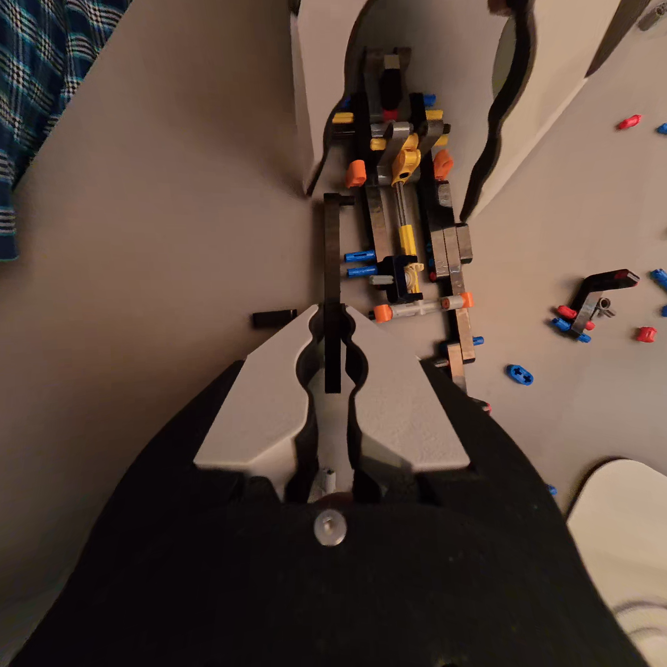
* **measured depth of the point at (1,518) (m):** 0.139
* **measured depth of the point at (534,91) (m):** 0.101
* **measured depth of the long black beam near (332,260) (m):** 0.144
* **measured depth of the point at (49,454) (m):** 0.141
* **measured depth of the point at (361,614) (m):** 0.040
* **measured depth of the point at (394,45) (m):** 0.158
